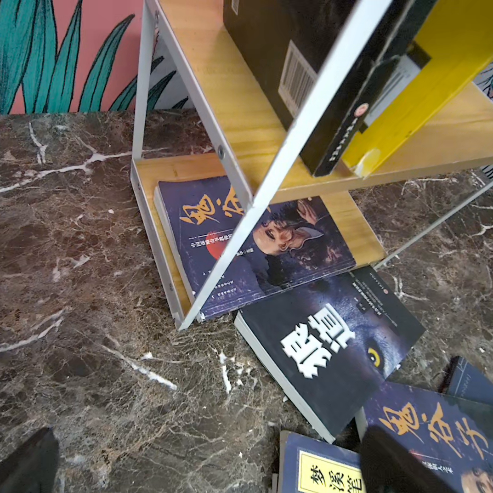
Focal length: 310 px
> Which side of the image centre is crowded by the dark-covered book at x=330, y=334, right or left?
Right.
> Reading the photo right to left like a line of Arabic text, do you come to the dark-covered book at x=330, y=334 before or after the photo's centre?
Before.
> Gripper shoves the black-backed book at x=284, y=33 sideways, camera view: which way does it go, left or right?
Right.
